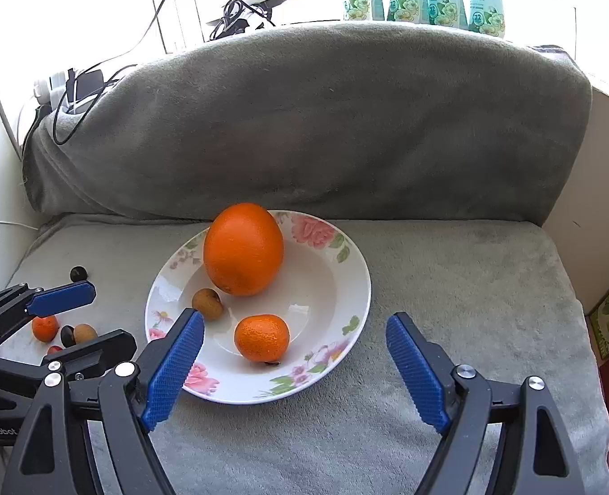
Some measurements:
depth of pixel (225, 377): 0.166 meters.
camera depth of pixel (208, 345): 0.197 meters.
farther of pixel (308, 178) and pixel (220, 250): Pixel (308, 178).
